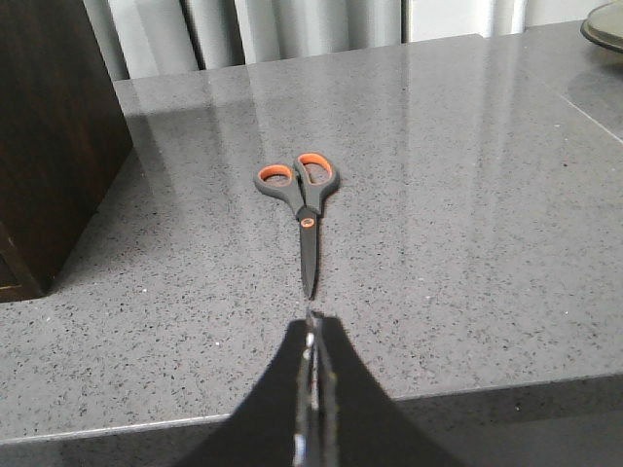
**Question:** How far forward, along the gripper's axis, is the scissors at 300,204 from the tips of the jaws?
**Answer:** Approximately 28.8cm.

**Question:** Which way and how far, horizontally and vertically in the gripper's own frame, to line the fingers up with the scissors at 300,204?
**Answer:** 0.9cm to the left, 5.7cm down.

